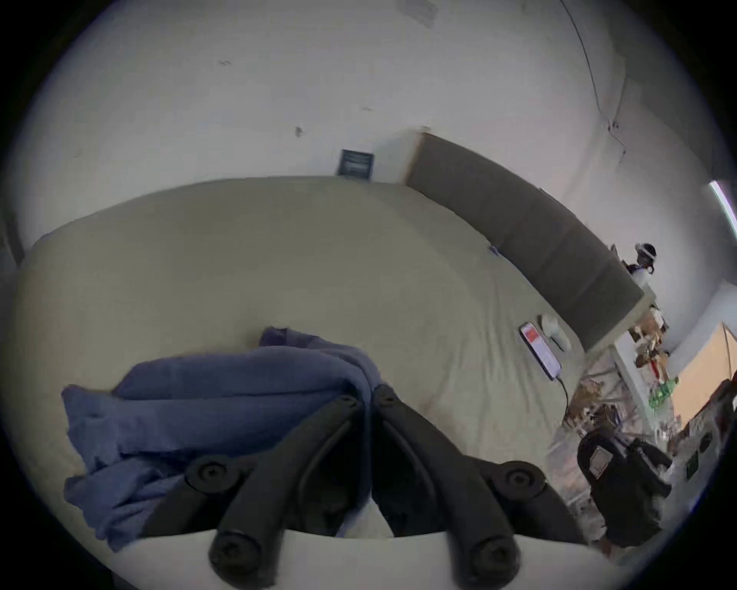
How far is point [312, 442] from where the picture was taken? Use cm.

about 6.4 centimeters

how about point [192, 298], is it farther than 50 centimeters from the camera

no

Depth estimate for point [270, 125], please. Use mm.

about 598 millimeters

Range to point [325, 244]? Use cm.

about 45.0 centimeters

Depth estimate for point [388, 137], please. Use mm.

about 881 millimeters

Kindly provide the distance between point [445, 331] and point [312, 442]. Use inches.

about 13.9 inches

